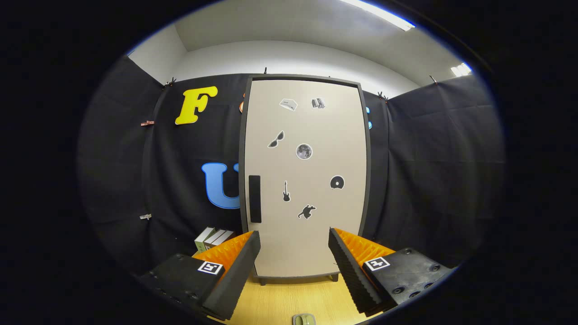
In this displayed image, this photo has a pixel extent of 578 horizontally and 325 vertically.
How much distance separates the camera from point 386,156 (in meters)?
1.036

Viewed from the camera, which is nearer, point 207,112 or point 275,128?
point 275,128

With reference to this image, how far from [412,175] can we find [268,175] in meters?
0.989

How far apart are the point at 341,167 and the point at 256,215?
28.9cm

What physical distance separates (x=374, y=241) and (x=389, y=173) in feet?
2.420

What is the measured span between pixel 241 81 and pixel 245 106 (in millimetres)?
704

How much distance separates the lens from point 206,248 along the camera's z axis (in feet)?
1.705

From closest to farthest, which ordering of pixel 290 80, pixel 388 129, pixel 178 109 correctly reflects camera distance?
pixel 290 80, pixel 178 109, pixel 388 129

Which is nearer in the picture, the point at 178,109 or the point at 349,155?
the point at 349,155

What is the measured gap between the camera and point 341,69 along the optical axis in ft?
3.308

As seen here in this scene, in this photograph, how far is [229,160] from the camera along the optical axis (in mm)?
843

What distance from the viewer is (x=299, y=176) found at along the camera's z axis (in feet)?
1.313

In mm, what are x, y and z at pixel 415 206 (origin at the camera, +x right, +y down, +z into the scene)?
(854, 301, 733)

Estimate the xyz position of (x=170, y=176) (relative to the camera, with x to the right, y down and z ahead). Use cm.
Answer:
(-84.3, 6.2, 75.6)

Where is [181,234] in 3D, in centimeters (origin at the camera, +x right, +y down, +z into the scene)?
(-85.2, 58.5, 77.7)

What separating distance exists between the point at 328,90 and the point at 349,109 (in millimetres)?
98

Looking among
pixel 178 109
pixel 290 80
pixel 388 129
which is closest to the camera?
pixel 290 80

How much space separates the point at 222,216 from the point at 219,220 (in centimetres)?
4.4

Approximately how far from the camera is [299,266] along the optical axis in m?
0.412

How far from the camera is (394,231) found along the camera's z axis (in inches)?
34.32

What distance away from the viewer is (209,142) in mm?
819

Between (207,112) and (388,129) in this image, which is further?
(388,129)

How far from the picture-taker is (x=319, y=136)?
1.316 ft
